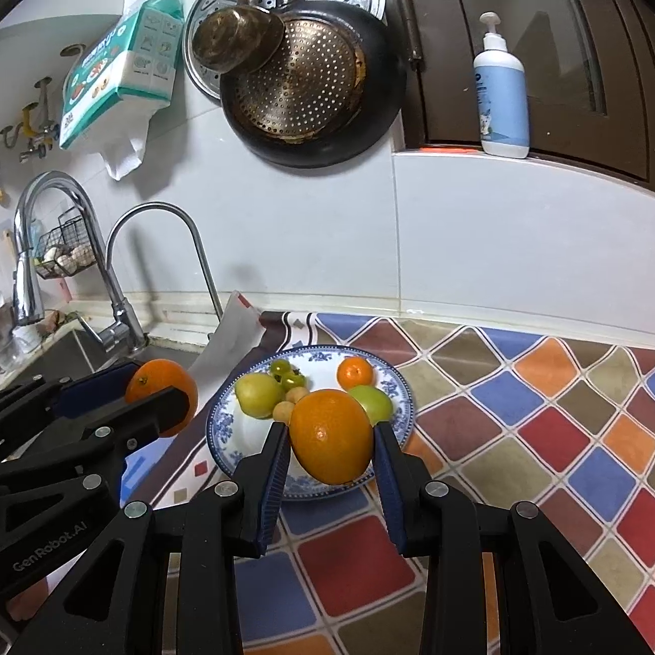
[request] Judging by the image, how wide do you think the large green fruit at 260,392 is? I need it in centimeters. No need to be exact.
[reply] about 5 centimeters
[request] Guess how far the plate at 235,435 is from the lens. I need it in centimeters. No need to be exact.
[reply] about 30 centimeters
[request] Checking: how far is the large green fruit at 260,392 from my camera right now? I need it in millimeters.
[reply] about 306 millimeters
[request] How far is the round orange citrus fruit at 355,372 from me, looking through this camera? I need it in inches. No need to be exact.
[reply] about 13 inches
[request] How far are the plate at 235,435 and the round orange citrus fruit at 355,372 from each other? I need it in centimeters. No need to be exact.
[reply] about 14 centimeters
